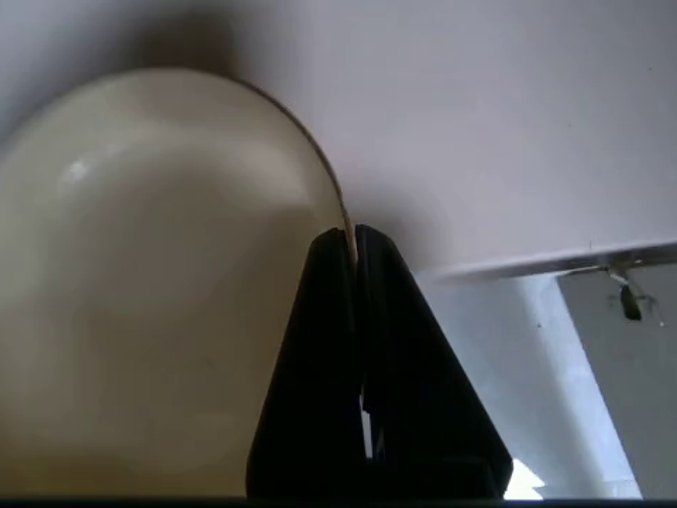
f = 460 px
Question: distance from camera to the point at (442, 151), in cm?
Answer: 17.9

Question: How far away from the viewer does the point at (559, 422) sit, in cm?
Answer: 53.0

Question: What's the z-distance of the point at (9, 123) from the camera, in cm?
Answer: 19.8

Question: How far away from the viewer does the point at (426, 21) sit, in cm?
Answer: 18.3

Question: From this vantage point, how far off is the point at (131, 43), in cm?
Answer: 19.6

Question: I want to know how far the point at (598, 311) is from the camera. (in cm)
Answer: 39.0

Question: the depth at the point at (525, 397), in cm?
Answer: 53.5

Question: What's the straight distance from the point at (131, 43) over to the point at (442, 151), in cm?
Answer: 14.1

